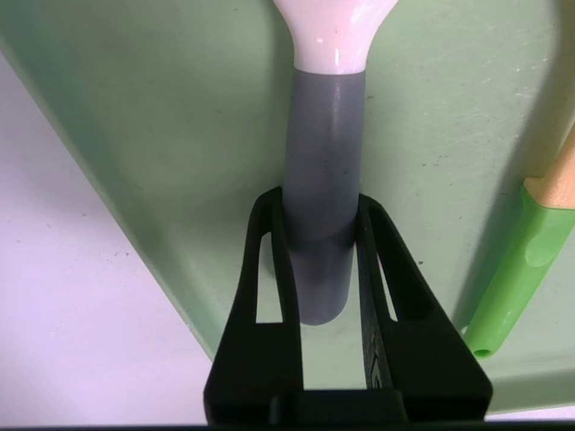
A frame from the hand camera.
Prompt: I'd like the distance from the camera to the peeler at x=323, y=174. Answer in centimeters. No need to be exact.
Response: 12

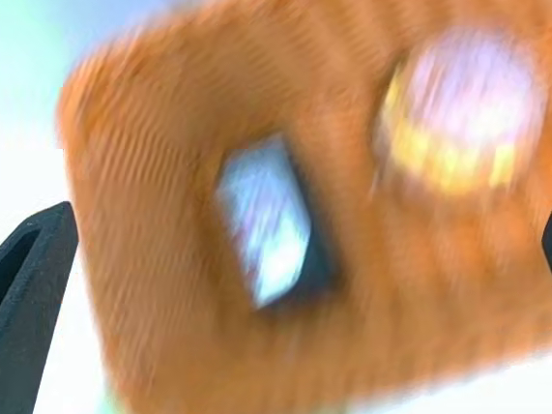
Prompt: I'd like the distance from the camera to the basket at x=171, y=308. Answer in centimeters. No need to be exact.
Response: 32

